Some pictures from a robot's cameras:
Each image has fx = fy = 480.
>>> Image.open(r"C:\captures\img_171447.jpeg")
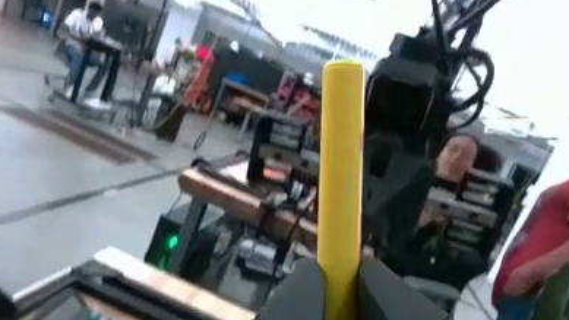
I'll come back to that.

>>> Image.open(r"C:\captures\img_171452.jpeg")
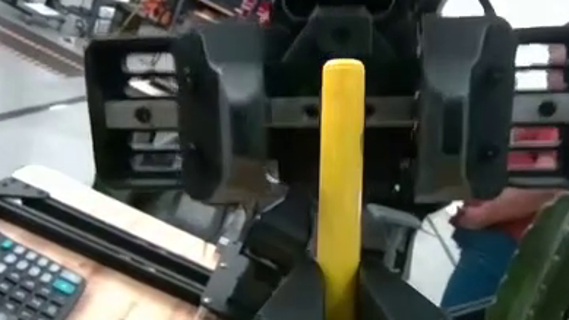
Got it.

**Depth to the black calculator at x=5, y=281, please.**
0.48 meters

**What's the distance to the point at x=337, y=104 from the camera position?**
0.10 meters

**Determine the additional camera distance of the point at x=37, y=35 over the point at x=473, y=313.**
4.59 meters

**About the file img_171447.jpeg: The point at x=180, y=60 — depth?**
5.68 meters

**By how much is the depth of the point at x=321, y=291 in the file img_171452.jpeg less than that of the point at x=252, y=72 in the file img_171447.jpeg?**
5.53 meters

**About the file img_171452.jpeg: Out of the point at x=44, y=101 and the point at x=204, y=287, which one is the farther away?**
the point at x=44, y=101

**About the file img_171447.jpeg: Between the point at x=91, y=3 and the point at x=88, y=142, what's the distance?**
1.73 meters

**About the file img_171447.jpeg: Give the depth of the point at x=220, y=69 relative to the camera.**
5.64 meters

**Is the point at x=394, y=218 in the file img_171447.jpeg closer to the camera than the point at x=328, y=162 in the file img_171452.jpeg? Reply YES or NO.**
NO

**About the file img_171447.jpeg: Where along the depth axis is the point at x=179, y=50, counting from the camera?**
5.67 meters

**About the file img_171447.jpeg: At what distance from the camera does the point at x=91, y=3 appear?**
5.59 meters

